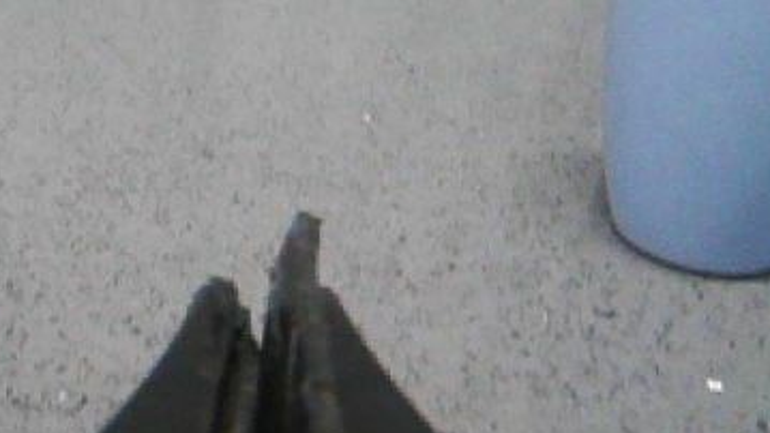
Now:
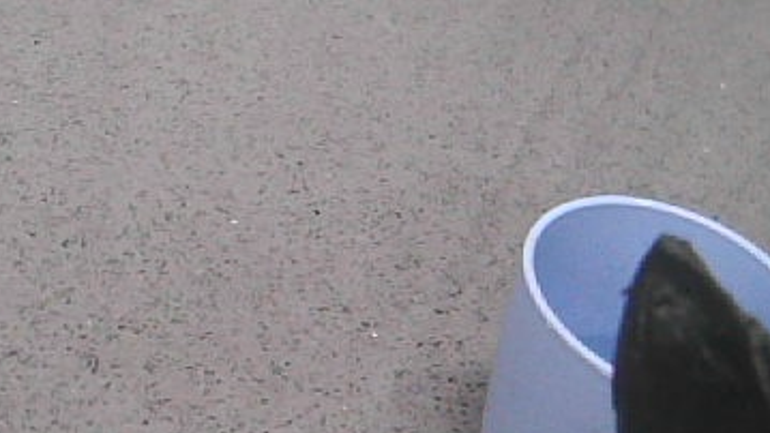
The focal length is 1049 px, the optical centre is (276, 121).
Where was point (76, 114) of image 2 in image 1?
[171, 25]
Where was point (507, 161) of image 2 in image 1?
[595, 38]
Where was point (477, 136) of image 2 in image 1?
[562, 26]
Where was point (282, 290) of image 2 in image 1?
[384, 112]
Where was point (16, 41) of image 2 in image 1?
out of view
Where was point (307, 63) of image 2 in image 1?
out of view
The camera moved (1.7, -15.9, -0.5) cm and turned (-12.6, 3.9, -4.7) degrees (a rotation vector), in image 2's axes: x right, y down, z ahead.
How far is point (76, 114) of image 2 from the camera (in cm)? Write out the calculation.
Match in image 1: (171, 25)
Lens distortion: small
Without the rotation = (171, 25) rotated by (12.6, -3.9, 4.7) degrees = (110, -230)
Disparity in y = -230 - 114 = -344 px
Pixels from centre = -230 - 121 = -351 px
Depth = (focal length * move down - pixels from centre * move ahead) / disparity = (1049 * (-15.9) - (-351) * (-0.5)) / (-344) = (-16679.1 - 175.5) / (-344) = -16854.6 / (-344) = 49.0 cm
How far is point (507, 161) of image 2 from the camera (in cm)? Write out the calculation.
Match in image 1: (595, 38)
Lens distortion: small
Without the rotation = (595, 38) rotated by (12.6, -3.9, 4.7) degrees = (545, -173)
Disparity in y = -173 - 161 = -334 px
Pixels from centre = -173 - 121 = -294 px
Depth = (focal length * move down - pixels from centre * move ahead) / disparity = (1049 * (-15.9) - (-294) * (-0.5)) / (-334) = (-16679.1 - 147) / (-334) = -16826.1 / (-334) = 50.4 cm
